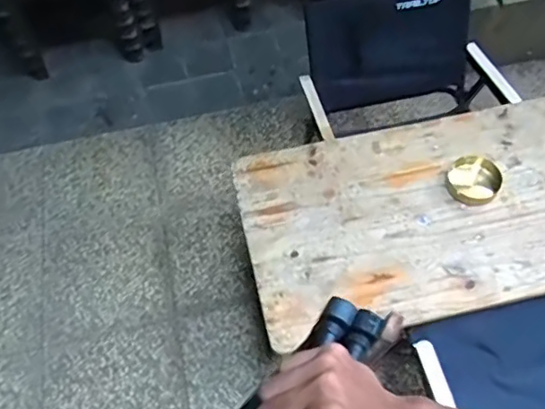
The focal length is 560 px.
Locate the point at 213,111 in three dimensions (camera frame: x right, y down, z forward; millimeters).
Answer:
(-220, -348, 2115)

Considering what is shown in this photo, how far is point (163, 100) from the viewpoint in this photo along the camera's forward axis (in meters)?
2.13

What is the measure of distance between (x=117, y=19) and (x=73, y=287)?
3.221ft

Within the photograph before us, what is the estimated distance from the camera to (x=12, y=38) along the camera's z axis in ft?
6.71

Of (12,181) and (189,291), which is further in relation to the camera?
(12,181)

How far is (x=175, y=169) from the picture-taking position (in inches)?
77.37

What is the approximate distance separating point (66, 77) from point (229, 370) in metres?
1.34

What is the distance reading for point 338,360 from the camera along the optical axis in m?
0.40

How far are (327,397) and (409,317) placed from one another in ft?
2.56

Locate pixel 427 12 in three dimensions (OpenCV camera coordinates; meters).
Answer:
(0.418, -0.519, 1.522)

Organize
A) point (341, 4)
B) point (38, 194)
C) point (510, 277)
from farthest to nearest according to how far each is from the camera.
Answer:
point (38, 194), point (341, 4), point (510, 277)

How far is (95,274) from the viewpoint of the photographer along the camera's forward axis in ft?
5.77

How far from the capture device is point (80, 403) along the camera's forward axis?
1.53m

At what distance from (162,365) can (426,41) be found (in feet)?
3.87

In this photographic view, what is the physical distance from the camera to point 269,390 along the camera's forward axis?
414mm

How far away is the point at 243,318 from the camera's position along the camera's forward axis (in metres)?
1.65

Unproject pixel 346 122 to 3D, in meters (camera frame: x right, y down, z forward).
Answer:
(0.264, -0.293, 2.011)

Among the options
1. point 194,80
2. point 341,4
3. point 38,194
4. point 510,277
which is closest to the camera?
point 510,277

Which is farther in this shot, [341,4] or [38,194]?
[38,194]

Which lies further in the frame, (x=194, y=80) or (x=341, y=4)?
(x=194, y=80)

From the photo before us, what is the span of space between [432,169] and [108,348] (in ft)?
3.37

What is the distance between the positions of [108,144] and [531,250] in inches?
57.58

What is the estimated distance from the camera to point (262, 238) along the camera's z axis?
4.029 ft
